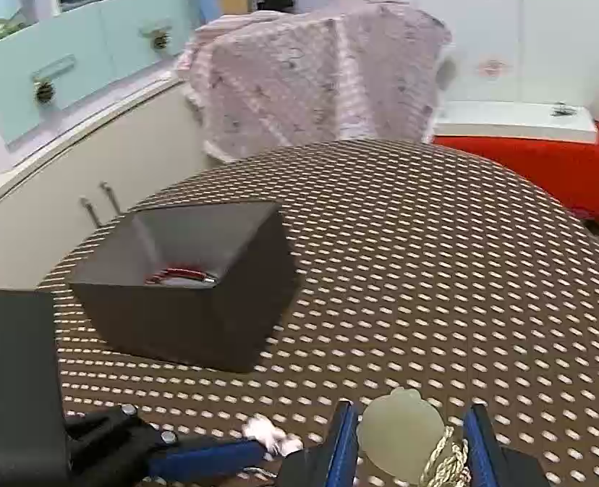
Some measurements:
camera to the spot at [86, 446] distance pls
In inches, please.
6.5

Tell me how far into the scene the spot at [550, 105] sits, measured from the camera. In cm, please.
141.1

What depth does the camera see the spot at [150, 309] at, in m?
0.260

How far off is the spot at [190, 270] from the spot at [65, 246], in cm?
67.1

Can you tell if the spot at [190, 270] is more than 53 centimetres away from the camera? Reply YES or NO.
NO

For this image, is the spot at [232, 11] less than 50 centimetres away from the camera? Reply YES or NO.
NO

